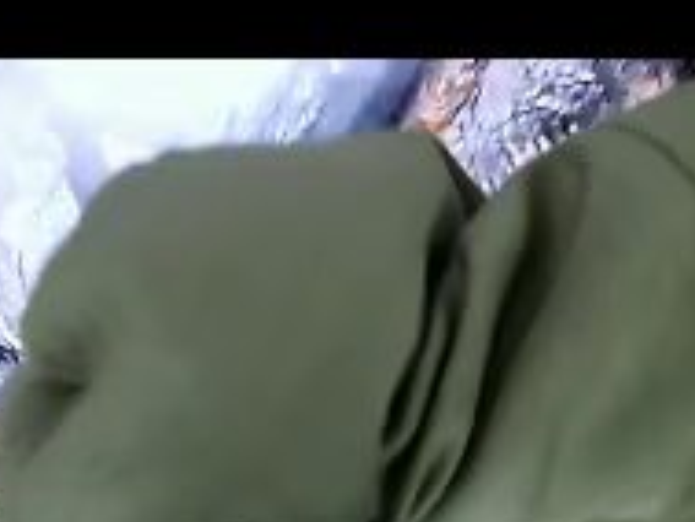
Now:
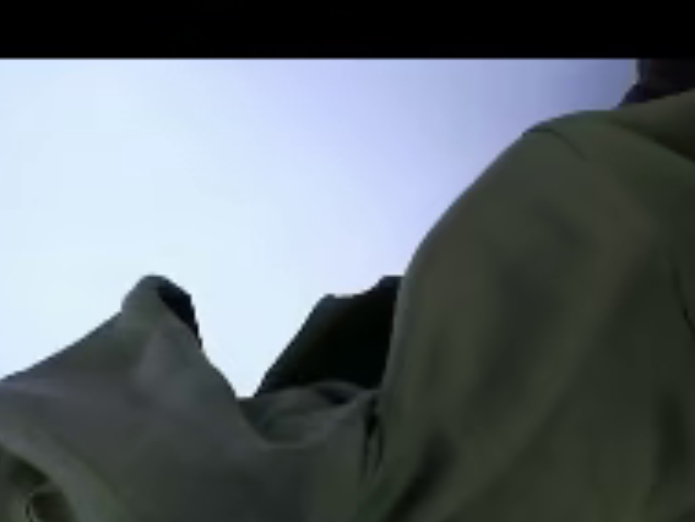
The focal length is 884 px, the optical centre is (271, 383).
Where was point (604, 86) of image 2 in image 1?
out of view
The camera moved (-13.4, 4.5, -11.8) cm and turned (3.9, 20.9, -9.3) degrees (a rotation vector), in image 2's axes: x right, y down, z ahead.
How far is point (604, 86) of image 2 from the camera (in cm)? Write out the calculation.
Same point in image 1: out of view, so can't triangulate
Estimated depth ≈ 40.2 cm
